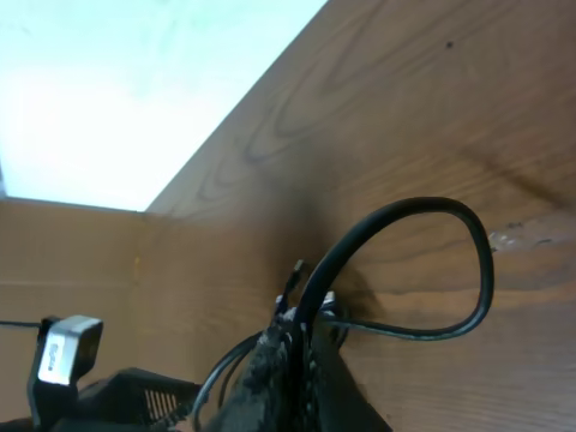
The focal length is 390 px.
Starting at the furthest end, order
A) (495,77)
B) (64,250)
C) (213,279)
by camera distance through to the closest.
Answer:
(64,250), (213,279), (495,77)

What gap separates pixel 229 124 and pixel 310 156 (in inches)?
10.36

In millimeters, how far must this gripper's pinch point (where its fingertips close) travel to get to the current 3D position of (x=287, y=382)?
24

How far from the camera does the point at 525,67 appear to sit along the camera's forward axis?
9.25 inches

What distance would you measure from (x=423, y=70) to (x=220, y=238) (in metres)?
0.41

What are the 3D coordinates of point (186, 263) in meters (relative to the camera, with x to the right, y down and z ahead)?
(-0.197, 0.092, 0.755)

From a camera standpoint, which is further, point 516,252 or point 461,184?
point 461,184

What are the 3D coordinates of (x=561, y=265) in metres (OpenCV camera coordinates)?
(0.146, 0.027, 0.206)

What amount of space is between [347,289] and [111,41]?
0.41 m

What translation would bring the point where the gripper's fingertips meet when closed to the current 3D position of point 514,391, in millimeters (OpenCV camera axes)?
(129, 65, 125)

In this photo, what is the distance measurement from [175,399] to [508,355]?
269 mm

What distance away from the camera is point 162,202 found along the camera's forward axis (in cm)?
99.0

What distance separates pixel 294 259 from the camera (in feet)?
1.41

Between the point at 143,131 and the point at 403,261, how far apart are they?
575 mm

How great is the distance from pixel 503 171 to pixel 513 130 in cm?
2.5

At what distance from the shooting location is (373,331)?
0.31 meters

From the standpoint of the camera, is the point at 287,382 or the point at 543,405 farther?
the point at 543,405

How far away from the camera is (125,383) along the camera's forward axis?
34.2 cm

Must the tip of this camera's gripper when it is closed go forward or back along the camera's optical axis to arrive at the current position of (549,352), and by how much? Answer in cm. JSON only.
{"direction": "forward", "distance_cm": 11.2}

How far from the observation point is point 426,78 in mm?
300

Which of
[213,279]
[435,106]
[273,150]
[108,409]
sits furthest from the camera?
[213,279]

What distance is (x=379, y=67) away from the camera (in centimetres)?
34.8

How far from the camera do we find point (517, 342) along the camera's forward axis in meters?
0.22

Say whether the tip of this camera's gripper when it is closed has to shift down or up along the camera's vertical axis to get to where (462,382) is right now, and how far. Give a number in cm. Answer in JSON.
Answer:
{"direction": "down", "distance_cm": 7.1}

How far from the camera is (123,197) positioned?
1.06m

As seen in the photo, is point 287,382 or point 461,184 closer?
point 287,382

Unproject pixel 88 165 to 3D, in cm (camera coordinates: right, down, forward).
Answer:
(-44.0, -11.2, 85.2)
